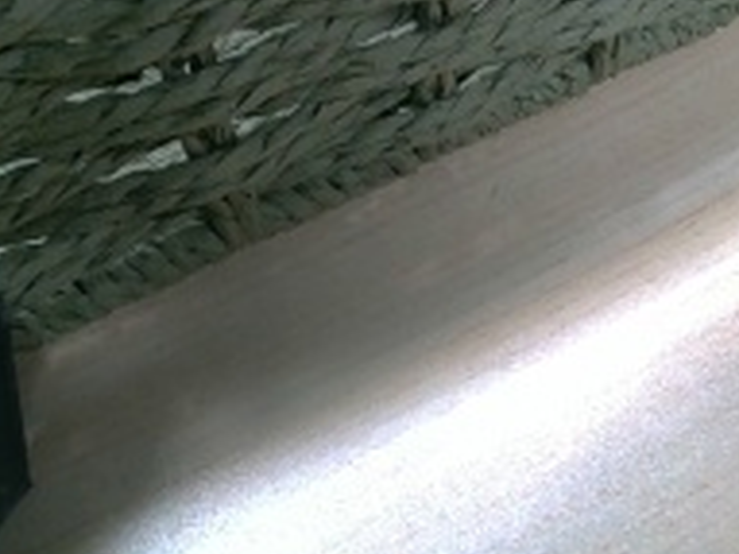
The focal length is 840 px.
Q1. The basket at pixel 106,40 and the spot at pixel 148,424: distance in cm?
A1. 4.6 cm

Q2. From this vantage point, how far off is the basket at pixel 106,40 in cm?
A2. 7.2 cm

Q3. depth of the spot at pixel 183,249
[cm]
A3. 10.2 cm

Q4. Along the camera's viewing axis, how much farther is the spot at pixel 311,257 than the spot at pixel 303,75 in cm?
A4. 2.0 cm

